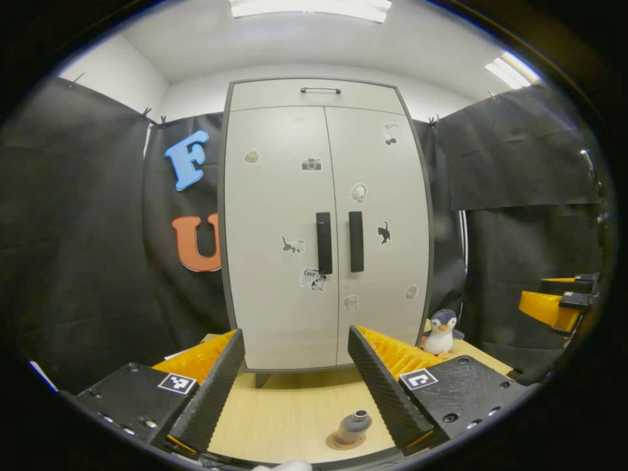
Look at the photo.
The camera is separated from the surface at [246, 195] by 42 cm.
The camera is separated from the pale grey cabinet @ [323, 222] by 42 cm.
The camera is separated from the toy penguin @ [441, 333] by 56 cm.
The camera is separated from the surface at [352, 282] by 43 cm.
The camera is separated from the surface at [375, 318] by 44 cm.
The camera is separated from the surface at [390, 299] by 45 cm.
